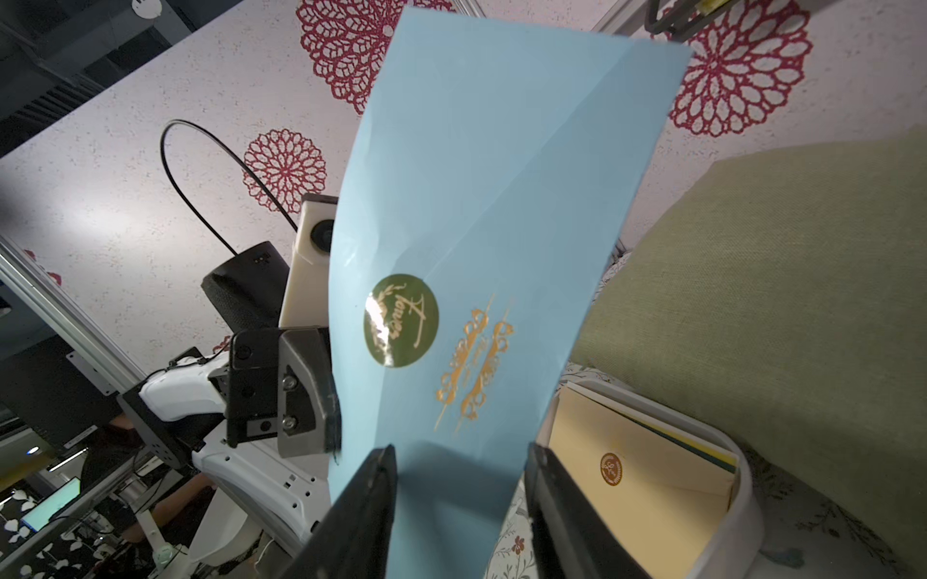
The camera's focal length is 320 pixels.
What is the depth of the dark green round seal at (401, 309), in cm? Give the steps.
Real span ≈ 2.9 cm
Edges: (401, 274), (401, 367)
Span in the image = 367 - 274 = 93 px
Distance = focal length * real span / span in the image = 320 * 2.9 / 93 = 10.0 cm
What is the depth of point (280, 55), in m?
0.697
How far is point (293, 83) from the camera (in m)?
0.707
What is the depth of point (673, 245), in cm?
42.0
